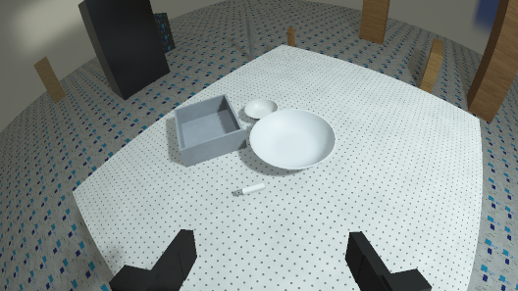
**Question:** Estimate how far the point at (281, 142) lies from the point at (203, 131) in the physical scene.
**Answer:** 0.178 m

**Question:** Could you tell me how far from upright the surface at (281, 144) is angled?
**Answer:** 90 deg

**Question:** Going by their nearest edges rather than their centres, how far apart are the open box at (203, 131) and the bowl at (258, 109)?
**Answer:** 0.026 m

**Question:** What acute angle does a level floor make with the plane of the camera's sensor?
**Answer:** 45 deg

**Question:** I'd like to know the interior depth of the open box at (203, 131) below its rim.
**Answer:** 0.043 m

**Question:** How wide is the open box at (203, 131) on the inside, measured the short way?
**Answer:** 0.119 m

